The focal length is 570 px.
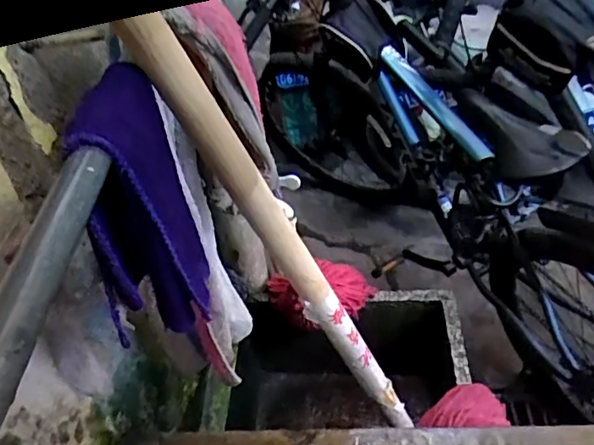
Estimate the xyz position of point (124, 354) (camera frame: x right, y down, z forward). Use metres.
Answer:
(-0.200, 0.152, 0.655)

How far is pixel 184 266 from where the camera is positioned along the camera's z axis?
37.3cm

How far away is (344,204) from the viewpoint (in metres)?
1.900

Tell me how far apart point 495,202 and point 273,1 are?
704 mm

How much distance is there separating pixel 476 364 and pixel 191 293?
1169 millimetres

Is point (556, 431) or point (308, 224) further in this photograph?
point (308, 224)

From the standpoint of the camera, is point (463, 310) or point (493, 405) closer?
point (493, 405)

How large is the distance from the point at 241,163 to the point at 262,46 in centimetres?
105.7

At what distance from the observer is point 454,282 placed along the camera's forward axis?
1.602m

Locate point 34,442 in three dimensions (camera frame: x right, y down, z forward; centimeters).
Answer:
(-20.5, 17.2, 44.2)

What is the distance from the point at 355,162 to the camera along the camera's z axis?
6.309ft

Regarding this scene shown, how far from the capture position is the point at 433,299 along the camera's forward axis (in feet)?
3.629

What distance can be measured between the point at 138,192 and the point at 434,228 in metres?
1.447

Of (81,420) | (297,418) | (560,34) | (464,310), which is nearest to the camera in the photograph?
(81,420)

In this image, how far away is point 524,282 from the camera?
123.0 centimetres

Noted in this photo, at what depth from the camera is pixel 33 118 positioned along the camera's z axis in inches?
18.54

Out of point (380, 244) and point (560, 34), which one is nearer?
point (560, 34)

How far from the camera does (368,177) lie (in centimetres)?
195.0

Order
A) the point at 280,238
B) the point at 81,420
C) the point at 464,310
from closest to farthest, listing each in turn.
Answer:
the point at 280,238 < the point at 81,420 < the point at 464,310

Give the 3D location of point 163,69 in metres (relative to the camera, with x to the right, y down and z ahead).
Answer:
(-0.082, -0.095, 0.352)

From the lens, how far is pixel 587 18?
1140mm

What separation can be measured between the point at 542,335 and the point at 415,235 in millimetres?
546

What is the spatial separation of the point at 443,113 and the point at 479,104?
0.203 m
